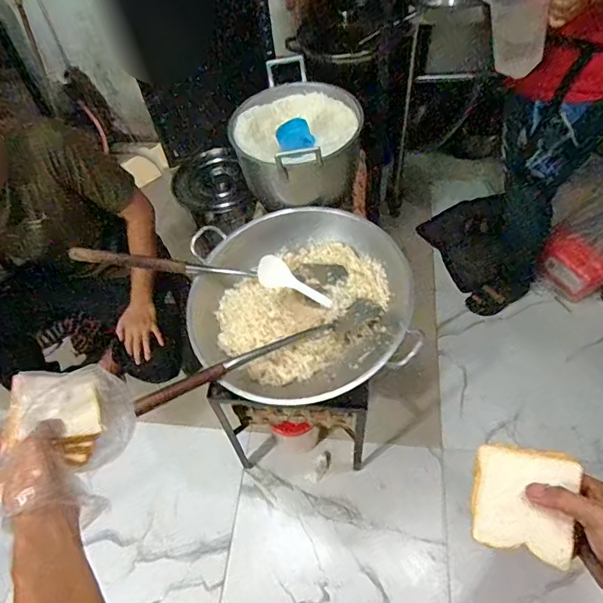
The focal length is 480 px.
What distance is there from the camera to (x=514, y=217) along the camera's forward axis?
5.827 ft

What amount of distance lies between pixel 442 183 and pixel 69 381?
177.4cm

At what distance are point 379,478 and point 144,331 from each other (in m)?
0.825

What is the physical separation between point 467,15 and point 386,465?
4.737 ft

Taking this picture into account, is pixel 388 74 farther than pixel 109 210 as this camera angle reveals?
Yes

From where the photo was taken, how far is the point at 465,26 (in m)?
1.557

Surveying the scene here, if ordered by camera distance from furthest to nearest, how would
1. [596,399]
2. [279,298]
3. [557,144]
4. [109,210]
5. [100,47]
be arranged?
[100,47] > [596,399] > [557,144] > [109,210] > [279,298]

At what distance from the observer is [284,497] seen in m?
1.456

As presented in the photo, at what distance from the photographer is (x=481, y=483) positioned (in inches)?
20.34

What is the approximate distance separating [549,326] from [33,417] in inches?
69.28

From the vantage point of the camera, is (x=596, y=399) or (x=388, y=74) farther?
(x=596, y=399)

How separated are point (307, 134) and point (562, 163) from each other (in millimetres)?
858

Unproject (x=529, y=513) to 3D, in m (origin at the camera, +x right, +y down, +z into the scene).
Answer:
(0.232, 0.216, 0.487)

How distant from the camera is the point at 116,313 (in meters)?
1.340

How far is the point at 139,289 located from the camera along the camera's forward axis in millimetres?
1301

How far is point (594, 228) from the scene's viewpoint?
164.2 centimetres

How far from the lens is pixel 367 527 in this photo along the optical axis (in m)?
1.395

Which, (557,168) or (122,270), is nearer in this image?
(122,270)

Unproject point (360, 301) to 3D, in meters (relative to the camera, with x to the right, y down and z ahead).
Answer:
(0.131, 0.001, 1.072)

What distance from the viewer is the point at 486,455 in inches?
20.45

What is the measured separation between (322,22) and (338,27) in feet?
0.156

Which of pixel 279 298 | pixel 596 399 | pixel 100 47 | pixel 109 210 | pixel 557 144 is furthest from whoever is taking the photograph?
pixel 100 47

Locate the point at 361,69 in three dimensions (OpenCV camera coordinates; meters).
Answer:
(0.182, -0.699, 1.441)
